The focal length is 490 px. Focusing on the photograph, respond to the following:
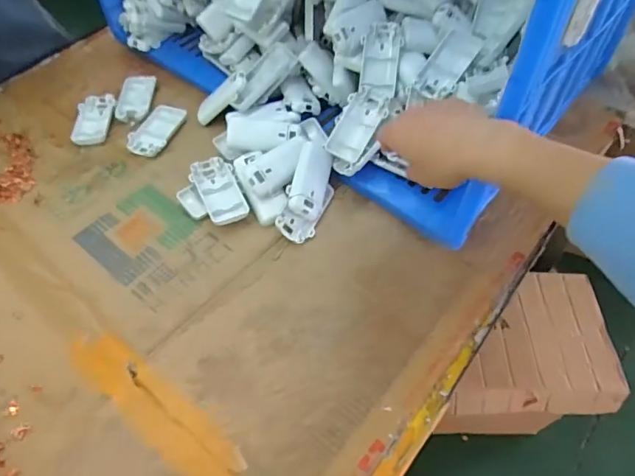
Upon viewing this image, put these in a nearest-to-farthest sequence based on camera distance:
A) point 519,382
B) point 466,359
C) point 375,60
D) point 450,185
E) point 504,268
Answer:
point 450,185, point 466,359, point 504,268, point 375,60, point 519,382

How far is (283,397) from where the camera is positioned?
0.46 metres

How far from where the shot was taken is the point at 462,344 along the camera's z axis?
0.50 m

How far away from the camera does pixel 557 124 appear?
637 mm

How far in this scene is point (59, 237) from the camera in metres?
0.56

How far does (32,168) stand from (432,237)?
509mm

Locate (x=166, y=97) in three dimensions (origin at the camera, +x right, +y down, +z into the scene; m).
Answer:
(-0.217, -0.201, 0.703)

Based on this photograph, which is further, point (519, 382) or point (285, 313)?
point (519, 382)

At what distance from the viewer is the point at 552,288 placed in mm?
1023

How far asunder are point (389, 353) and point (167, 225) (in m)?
0.29

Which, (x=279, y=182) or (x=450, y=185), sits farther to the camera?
(x=279, y=182)

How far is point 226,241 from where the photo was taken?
1.849 ft

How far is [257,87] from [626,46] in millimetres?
493

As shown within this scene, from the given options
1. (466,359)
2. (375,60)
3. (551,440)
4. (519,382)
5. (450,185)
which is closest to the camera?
(450,185)

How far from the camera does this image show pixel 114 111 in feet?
2.22

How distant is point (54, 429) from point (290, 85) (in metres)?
0.47

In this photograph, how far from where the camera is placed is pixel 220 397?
1.511ft

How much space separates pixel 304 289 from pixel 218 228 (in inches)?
5.04

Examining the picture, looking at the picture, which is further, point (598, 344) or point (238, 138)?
point (598, 344)

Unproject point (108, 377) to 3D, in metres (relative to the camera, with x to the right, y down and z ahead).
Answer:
(-0.199, 0.133, 0.468)

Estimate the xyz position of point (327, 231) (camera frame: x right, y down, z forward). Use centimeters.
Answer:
(1.2, -0.7, 57.3)

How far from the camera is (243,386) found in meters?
0.47

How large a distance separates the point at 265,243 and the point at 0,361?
11.36 inches
